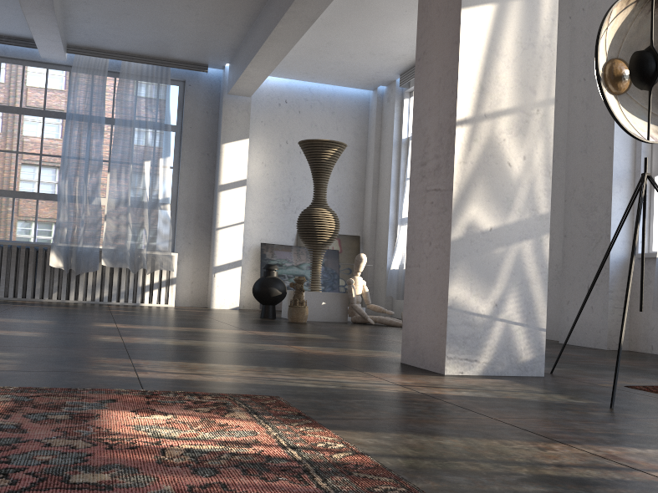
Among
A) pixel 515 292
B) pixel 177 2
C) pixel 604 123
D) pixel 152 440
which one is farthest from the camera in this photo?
pixel 177 2

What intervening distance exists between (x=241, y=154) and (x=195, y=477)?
10.9m

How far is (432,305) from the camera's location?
3953 mm

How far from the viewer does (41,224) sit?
11535mm

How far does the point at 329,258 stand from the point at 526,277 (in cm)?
897

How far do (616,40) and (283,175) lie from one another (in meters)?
9.35

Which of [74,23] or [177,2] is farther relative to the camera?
[74,23]

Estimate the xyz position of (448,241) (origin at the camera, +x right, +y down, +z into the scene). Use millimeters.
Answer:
(618, -28, 3825)

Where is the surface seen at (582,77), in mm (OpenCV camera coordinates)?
(2444, -1634, 7141)

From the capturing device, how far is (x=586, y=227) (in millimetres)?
6914

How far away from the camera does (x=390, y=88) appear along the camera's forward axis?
12664mm

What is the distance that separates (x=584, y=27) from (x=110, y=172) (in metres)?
7.46

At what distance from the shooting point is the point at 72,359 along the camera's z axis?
11.7 ft

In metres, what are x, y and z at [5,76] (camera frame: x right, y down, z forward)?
(-4.99, -2.62, 11.47)

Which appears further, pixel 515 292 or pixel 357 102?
pixel 357 102

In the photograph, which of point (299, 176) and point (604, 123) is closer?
point (604, 123)

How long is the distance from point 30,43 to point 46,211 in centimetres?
256

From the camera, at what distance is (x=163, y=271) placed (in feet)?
38.6

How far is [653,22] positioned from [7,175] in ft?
33.5

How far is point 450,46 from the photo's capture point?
13.0 ft

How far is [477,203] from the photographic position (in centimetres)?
386

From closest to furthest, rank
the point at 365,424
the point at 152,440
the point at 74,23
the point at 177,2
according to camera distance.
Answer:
the point at 152,440, the point at 365,424, the point at 177,2, the point at 74,23

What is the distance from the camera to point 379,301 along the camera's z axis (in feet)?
40.9
